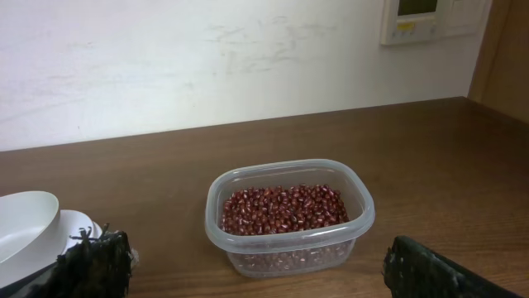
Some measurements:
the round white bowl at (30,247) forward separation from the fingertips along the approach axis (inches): 3.8
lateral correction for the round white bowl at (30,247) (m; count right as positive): -0.198
